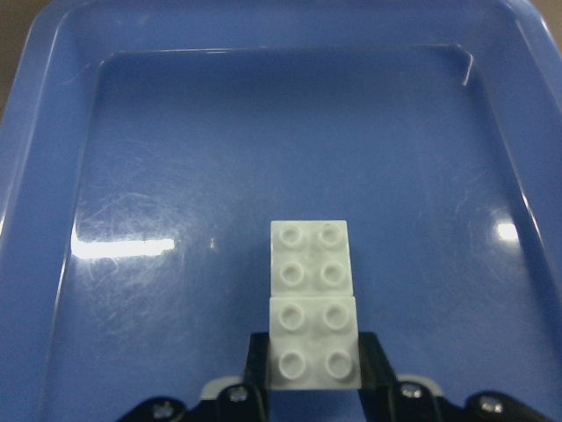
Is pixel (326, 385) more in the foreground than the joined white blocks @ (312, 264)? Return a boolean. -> true
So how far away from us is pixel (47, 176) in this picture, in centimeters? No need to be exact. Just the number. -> 18
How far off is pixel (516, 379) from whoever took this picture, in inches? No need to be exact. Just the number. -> 6
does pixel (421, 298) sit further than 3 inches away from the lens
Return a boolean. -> true
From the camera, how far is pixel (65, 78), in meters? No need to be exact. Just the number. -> 0.21
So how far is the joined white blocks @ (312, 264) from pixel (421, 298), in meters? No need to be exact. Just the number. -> 0.06
